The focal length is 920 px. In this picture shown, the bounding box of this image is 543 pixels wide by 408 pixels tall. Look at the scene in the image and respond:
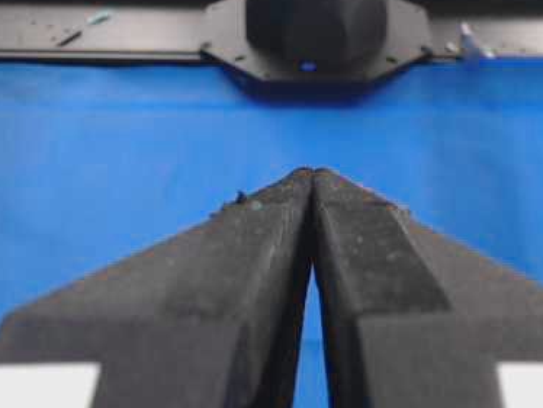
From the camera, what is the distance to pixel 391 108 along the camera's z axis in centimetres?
75.0

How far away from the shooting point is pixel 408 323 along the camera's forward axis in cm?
9.2

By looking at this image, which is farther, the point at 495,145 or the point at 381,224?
the point at 495,145

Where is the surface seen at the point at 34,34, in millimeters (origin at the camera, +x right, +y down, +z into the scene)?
(-224, -160, 872)

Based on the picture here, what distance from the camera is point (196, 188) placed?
66.6 cm

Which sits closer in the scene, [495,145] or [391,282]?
[391,282]

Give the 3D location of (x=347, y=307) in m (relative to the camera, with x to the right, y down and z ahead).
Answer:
(0.008, 0.011, 0.102)

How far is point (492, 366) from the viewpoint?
0.282 feet

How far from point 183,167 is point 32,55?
0.206 m

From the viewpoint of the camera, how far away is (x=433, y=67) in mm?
776

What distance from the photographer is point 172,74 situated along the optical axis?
2.574 ft

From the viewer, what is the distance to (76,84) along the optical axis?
776 millimetres

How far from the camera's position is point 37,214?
64.2 cm

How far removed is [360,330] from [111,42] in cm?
79.6

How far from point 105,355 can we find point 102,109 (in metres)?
0.681

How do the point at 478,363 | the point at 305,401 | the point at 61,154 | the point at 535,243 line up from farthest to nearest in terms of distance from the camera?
the point at 61,154 → the point at 535,243 → the point at 305,401 → the point at 478,363

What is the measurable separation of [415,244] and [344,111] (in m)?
0.636

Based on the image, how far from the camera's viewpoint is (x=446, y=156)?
69.5 cm

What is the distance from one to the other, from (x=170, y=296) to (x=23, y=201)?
579mm

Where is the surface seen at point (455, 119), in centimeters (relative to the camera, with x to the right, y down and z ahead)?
(14.7, -6.7, 73.6)

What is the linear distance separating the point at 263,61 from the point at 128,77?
11.7 centimetres

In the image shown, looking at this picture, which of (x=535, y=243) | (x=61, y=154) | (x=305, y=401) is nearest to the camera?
(x=305, y=401)

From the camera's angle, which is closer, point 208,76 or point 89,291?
point 89,291
